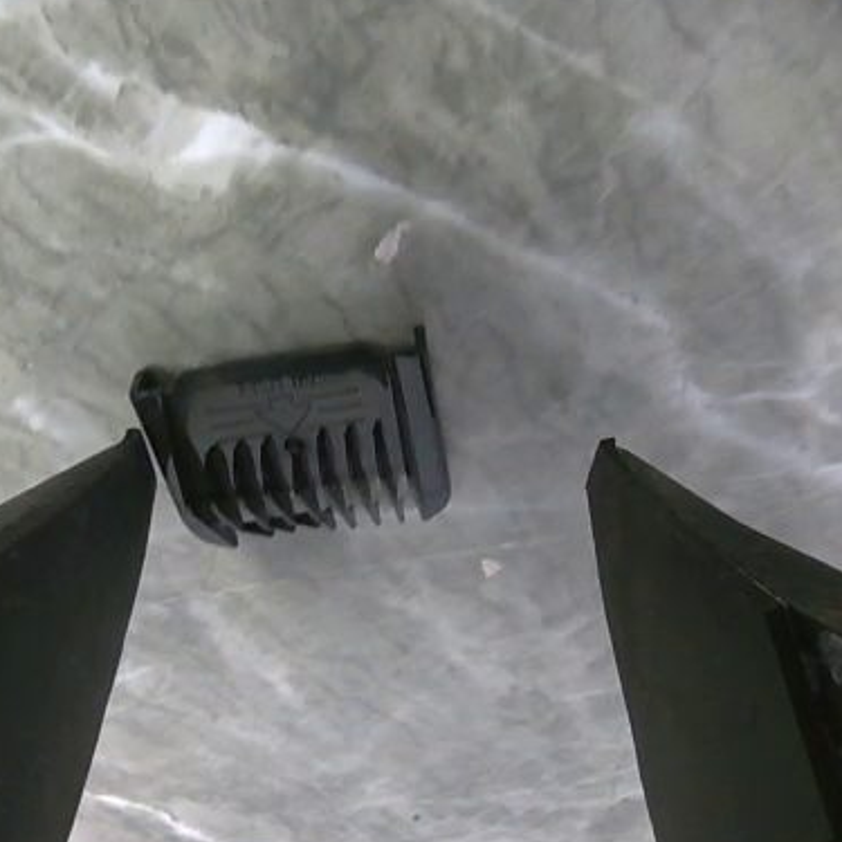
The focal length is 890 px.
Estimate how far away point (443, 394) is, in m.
0.157
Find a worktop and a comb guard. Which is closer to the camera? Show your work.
Worktop: at (739, 95), depth ≈ 12.9 cm
Comb guard: at (295, 438), depth ≈ 15.3 cm
Comparison: 12.9 < 15.3
Closer to the camera: worktop
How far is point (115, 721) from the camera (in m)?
0.207
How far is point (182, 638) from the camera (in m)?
0.191
